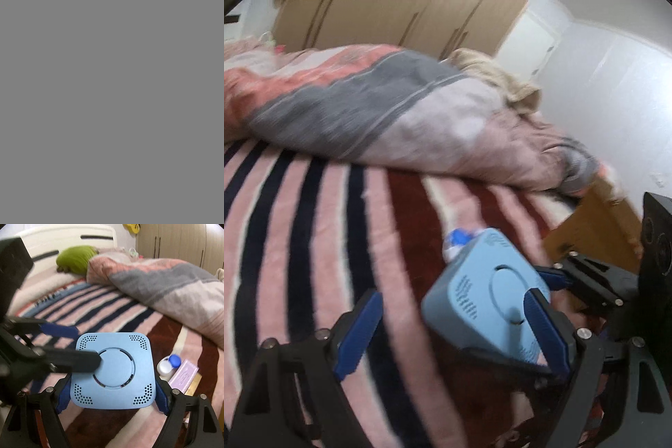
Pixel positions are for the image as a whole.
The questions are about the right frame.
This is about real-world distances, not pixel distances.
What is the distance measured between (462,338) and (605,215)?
275 mm

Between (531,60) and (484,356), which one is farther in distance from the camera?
(531,60)

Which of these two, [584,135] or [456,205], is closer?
[456,205]

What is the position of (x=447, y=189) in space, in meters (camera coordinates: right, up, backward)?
(-0.002, 0.061, -0.375)

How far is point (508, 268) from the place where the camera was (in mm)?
138

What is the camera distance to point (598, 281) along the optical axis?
138 millimetres

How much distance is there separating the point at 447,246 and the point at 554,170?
0.448 meters

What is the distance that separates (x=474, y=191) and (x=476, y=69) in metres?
0.550

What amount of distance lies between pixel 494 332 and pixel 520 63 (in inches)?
124.68

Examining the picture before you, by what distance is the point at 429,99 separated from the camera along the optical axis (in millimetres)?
357

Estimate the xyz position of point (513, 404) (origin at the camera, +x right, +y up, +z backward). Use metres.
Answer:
(0.071, -0.199, -0.161)

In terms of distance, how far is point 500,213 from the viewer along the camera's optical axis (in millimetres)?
387

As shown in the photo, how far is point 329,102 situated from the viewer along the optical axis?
0.275m

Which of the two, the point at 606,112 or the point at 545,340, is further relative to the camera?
the point at 606,112

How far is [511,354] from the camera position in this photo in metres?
0.099

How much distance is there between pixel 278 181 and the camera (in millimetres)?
234

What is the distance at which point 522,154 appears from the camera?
459 millimetres
